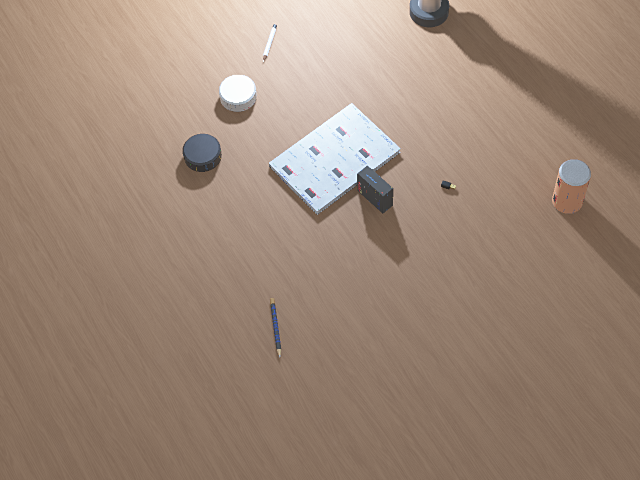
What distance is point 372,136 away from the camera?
274.5 cm

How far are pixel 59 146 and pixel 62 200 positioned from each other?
14.5 cm

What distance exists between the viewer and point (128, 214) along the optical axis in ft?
8.814

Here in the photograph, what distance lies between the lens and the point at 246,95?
278.9 cm

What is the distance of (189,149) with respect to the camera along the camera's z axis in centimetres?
272.3

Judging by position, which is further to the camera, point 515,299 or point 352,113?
point 352,113

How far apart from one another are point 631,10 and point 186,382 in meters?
1.378

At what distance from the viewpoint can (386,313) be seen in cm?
254.6

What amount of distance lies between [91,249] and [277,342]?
0.468 m

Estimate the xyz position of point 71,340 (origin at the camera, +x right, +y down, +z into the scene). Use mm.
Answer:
(-515, 208, 2542)

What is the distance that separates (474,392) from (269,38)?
99.7 centimetres

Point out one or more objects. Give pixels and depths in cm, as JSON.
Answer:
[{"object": "box", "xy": [375, 189], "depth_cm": 261.0}, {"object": "pencil", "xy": [275, 326], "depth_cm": 253.0}]

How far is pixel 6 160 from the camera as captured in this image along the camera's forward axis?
108.98 inches

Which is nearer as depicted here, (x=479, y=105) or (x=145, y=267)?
(x=145, y=267)

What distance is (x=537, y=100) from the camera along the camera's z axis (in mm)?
2796

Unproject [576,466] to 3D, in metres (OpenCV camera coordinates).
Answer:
(0.496, 0.438, 2.371)

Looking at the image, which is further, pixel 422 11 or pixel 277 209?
pixel 422 11

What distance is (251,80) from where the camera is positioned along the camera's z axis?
2.811m
